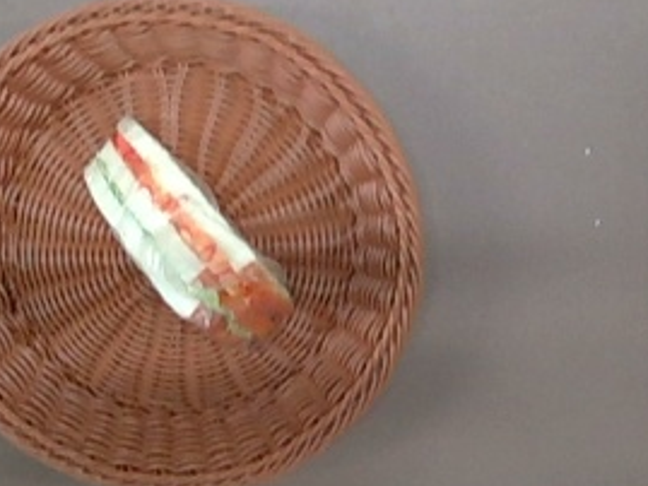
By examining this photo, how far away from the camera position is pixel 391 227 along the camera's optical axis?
540mm

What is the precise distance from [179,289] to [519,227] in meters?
0.23

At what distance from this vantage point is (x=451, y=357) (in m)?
0.60

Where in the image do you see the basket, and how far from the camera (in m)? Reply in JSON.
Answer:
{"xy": [39, 311], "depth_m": 0.581}

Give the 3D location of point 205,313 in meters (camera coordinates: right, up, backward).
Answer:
(-0.058, -0.035, -0.460)

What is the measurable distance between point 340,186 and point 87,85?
6.37 inches

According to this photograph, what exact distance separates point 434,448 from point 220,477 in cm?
14.8

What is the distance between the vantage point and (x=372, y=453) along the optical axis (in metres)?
0.61

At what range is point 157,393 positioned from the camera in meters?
0.59

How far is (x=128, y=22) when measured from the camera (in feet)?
1.68

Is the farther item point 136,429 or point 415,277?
point 136,429

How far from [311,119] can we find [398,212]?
0.08 m

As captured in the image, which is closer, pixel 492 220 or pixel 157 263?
pixel 157 263

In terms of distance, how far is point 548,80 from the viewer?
22.55 inches

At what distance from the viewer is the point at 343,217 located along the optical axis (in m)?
0.57

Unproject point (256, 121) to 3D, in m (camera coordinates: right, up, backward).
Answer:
(-0.041, 0.073, -0.561)

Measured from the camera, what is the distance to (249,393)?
59.1 centimetres

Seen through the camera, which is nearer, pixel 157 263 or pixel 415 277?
pixel 157 263
